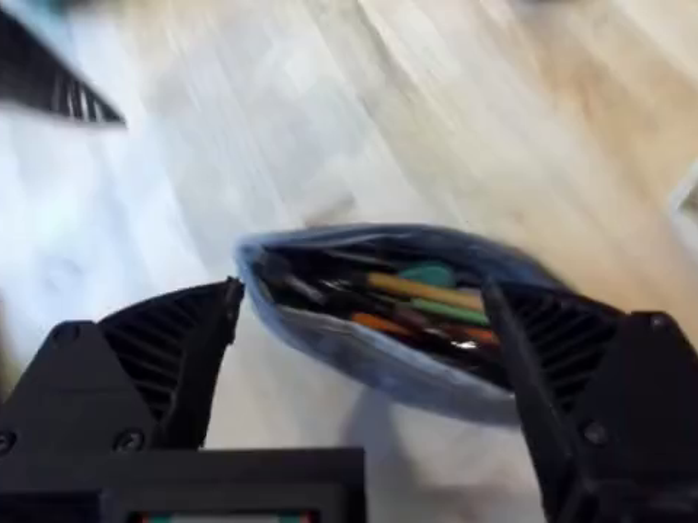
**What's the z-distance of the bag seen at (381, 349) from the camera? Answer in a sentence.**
The range from the camera to the bag seen at (381, 349) is 30.1 centimeters.

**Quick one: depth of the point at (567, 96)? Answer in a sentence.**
The point at (567, 96) lies at roughly 41.7 centimeters from the camera.

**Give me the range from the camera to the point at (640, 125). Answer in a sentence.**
The point at (640, 125) lies at roughly 39.5 centimeters from the camera.

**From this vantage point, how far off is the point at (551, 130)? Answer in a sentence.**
The point at (551, 130) is at a depth of 40.9 centimeters.

